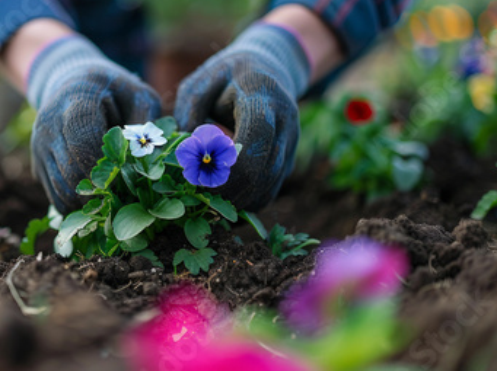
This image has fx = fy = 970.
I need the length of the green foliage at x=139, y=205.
approx. 0.159 m
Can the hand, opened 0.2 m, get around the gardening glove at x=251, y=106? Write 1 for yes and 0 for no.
1
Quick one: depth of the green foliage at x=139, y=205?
approx. 0.706 m
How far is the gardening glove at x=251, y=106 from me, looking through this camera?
approx. 0.741 m
